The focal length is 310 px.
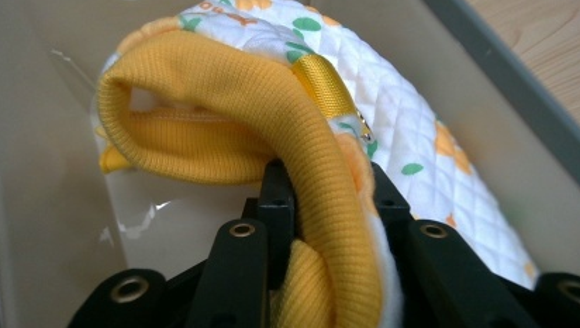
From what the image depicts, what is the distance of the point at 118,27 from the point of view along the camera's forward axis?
175 mm

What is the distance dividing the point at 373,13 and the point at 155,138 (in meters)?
0.143

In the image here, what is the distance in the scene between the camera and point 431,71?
15.2 centimetres

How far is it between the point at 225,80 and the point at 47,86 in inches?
5.22

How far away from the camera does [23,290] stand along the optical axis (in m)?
0.094

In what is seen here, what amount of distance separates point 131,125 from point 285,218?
58 mm

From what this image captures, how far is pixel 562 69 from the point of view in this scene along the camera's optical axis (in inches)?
9.06

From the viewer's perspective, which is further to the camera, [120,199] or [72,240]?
[120,199]

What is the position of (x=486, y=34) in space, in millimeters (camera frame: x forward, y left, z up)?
(121, -78, 52)

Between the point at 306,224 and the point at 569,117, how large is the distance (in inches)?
4.09

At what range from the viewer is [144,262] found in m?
0.159

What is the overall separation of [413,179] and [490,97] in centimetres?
5.6

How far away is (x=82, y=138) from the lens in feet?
0.568

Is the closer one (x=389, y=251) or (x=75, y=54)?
(x=389, y=251)

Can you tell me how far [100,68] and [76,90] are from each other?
0.77 inches

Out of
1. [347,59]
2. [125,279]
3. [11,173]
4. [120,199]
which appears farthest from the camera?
[120,199]

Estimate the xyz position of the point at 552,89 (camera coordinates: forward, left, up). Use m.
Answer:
(0.223, -0.193, 0.055)

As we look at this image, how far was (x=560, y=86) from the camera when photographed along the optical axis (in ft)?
0.734

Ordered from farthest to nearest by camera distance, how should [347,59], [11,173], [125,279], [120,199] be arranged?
[120,199] > [347,59] > [11,173] > [125,279]

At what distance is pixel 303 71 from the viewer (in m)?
0.094

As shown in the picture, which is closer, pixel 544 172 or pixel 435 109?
pixel 544 172

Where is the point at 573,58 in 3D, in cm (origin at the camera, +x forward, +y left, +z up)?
(23.5, -21.9, 8.2)

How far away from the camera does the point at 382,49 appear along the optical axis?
18.0 centimetres
